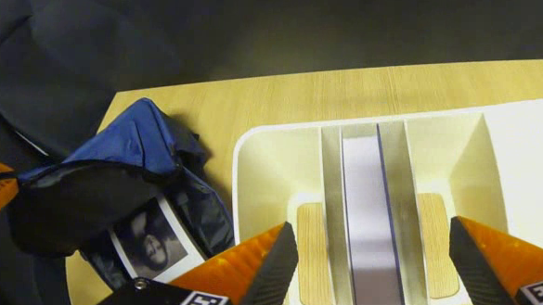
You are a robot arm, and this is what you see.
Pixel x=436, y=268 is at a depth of 13.5 in.
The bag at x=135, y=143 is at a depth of 16.8 in.
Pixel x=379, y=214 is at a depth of 6.9 in.
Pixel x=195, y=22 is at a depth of 15.6 in.
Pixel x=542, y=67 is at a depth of 16.3 in.
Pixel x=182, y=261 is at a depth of 14.6 in.
